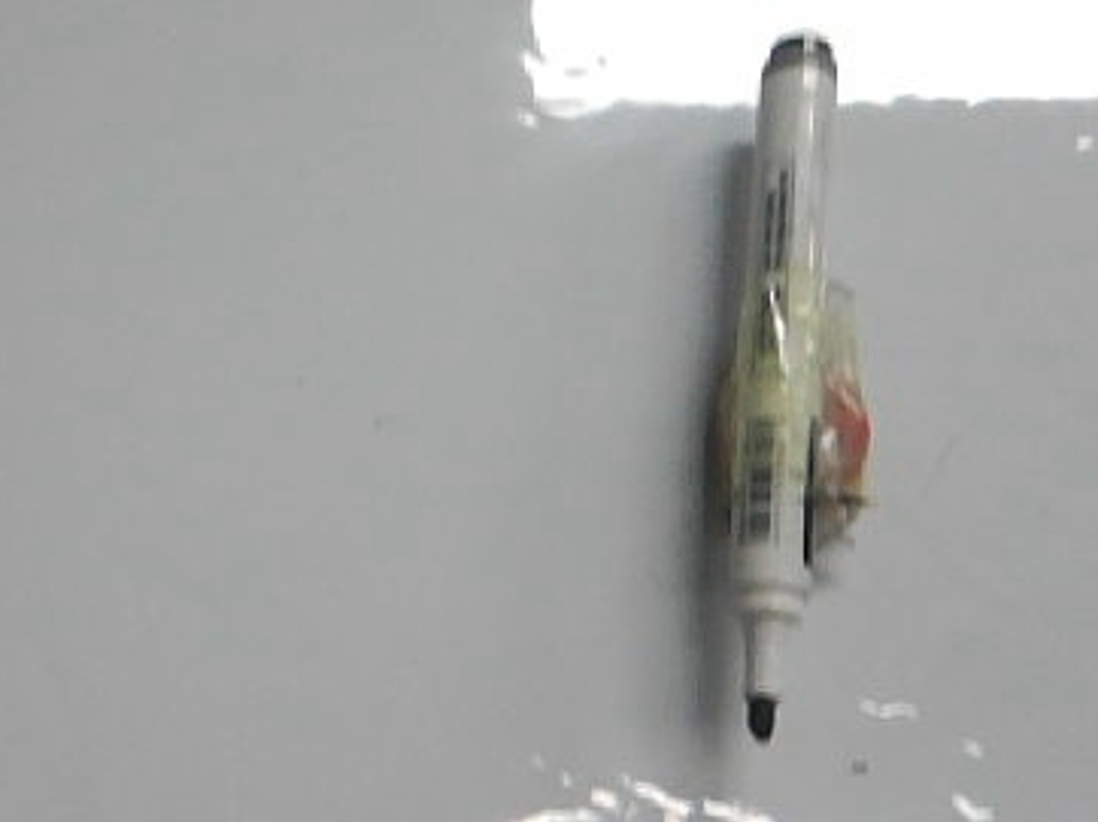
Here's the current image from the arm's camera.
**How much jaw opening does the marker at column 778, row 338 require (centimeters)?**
About 1.6 centimeters

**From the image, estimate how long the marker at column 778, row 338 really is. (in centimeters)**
About 13.8 centimeters

